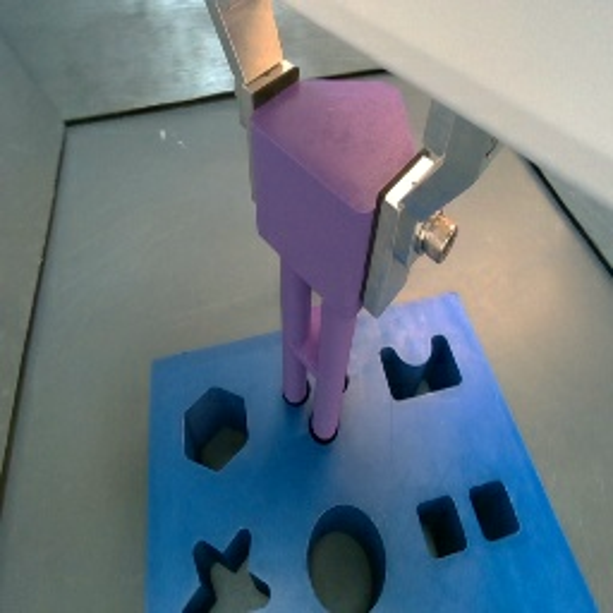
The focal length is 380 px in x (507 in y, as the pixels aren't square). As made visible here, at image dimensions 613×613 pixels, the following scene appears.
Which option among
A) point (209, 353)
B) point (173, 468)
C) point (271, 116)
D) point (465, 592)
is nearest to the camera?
point (271, 116)

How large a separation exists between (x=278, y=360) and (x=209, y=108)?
0.330m

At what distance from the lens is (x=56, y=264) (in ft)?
1.192

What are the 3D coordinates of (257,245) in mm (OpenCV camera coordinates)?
(-42, -48, 375)

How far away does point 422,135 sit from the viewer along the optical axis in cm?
45.8

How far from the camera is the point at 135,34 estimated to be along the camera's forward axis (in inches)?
20.96

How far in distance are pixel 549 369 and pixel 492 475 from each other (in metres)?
0.136

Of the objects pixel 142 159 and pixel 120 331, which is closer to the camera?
pixel 120 331

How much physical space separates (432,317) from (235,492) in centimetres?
16.4

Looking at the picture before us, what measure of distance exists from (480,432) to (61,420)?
306mm

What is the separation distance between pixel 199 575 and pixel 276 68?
194mm

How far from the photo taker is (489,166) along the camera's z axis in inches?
17.05

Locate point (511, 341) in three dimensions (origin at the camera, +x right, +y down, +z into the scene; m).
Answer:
(0.184, 0.021, 0.324)

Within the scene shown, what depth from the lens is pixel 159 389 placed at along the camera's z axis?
0.812 feet

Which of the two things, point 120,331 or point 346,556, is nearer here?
point 346,556

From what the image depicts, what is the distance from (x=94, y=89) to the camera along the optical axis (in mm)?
491

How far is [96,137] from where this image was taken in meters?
0.457

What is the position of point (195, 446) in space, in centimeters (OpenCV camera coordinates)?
(-7.2, 7.1, 25.7)

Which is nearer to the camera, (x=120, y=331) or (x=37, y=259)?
(x=120, y=331)

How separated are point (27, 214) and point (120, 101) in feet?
0.576

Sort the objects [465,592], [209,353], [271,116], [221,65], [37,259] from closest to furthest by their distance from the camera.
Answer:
[271,116] → [465,592] → [209,353] → [37,259] → [221,65]

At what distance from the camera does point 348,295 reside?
15.0 cm

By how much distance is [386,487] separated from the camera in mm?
219
